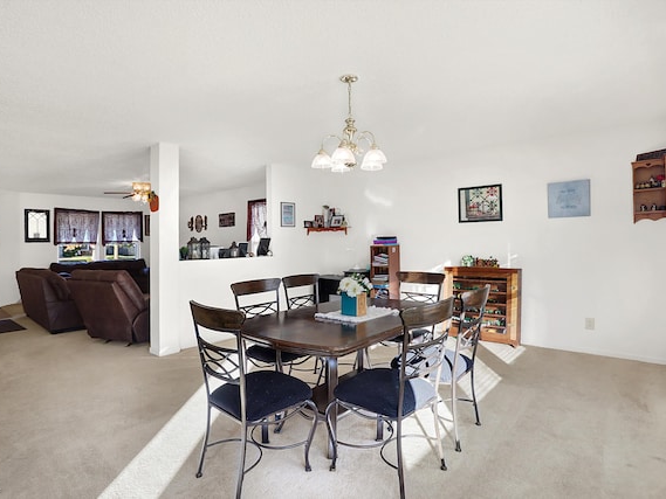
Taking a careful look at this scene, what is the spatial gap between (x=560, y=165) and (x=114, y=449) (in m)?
4.62

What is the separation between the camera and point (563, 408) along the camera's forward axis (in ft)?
9.02

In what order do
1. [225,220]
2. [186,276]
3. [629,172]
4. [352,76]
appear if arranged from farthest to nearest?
1. [225,220]
2. [186,276]
3. [629,172]
4. [352,76]

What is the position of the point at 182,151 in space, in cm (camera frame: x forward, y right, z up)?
(465, -178, 116)

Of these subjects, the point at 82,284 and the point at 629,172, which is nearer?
the point at 629,172

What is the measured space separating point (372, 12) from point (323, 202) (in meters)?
4.21

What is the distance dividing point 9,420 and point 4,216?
664 centimetres

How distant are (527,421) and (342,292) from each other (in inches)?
58.7

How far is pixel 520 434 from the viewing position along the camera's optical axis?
2.41 meters

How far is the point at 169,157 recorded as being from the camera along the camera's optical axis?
14.2 ft

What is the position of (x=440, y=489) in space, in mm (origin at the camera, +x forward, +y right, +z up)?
(1901, 526, -1170)

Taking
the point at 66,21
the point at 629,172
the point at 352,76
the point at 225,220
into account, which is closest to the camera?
the point at 66,21

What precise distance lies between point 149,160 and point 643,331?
5.86 m

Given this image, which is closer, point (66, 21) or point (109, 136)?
point (66, 21)

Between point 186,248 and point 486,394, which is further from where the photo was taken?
point 186,248

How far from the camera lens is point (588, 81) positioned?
8.91 ft

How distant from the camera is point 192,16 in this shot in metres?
1.93

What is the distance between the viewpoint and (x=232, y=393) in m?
2.06

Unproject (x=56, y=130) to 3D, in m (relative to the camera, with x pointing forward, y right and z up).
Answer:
(3.80, -2.66, 1.15)

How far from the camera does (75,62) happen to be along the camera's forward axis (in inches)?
95.2

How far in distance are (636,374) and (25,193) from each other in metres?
10.1

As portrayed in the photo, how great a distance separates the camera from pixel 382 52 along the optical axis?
2.27 metres

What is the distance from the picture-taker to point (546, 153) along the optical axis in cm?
421
